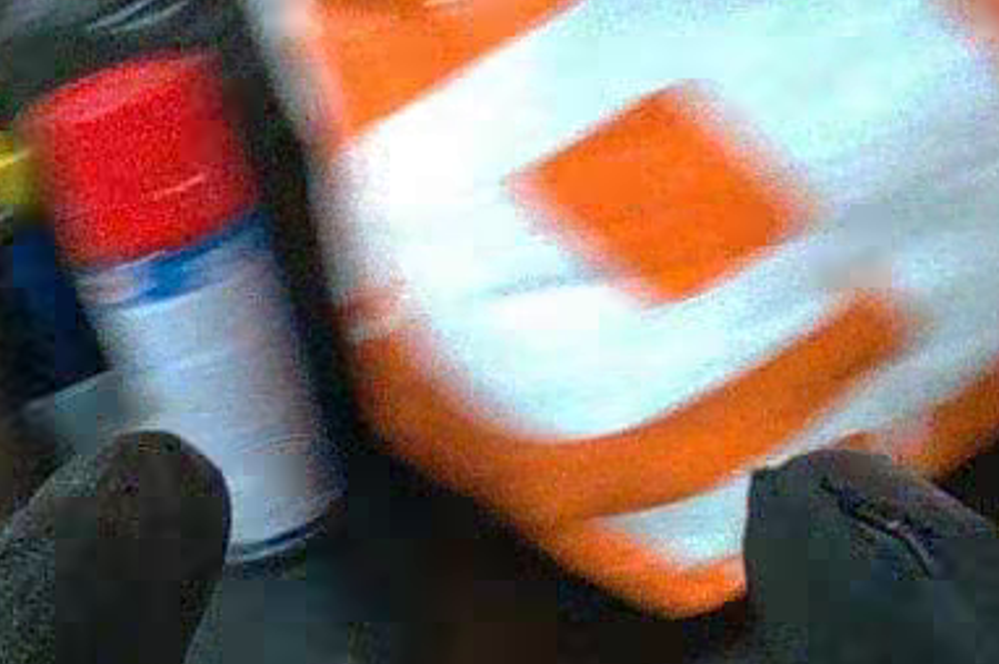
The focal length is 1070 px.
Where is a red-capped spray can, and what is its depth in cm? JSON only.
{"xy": [147, 171], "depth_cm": 33.7}
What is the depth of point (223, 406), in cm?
38.9
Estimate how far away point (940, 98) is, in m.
0.294
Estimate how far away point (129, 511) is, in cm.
8.4
